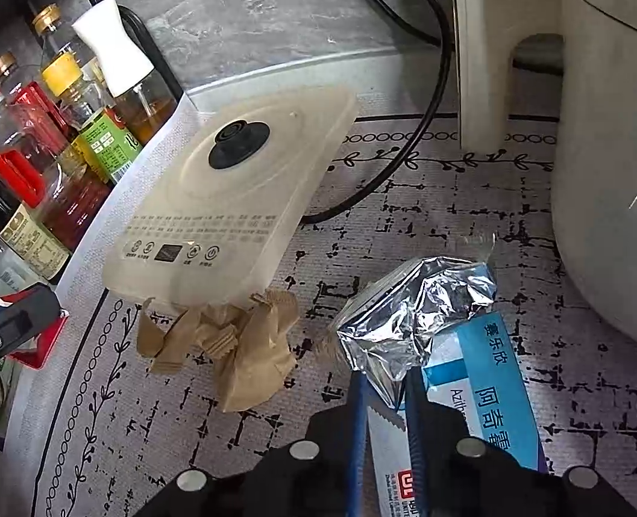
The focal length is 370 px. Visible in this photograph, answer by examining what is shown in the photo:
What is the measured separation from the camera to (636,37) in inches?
2.16

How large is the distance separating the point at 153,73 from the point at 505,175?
13.44 inches

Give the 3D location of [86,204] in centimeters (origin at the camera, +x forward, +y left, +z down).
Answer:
(31.2, 23.2, -5.6)

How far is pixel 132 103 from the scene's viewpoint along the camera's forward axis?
1.062 ft

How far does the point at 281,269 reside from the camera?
0.757 feet

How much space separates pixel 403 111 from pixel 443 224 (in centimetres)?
13.5

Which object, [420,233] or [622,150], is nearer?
[622,150]

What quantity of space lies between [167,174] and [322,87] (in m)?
0.160

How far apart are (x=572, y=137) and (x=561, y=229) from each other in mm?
48

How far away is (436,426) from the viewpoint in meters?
0.082

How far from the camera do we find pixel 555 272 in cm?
16.2

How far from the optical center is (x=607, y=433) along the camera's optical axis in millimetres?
108

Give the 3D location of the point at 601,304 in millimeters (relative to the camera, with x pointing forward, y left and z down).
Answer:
(126, -122, 18)

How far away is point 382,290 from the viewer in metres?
0.138

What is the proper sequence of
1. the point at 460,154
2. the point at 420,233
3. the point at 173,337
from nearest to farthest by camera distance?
the point at 173,337 < the point at 420,233 < the point at 460,154

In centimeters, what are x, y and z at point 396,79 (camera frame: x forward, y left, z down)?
(27.9, -6.0, -15.1)

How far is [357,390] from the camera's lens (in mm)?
103

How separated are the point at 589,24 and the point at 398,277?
4.59 inches

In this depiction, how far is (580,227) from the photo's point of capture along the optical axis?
0.125 m

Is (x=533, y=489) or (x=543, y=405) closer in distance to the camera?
(x=533, y=489)

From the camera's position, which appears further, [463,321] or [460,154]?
[460,154]

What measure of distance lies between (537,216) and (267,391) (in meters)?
0.177

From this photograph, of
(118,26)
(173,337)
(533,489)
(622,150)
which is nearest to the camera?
(533,489)
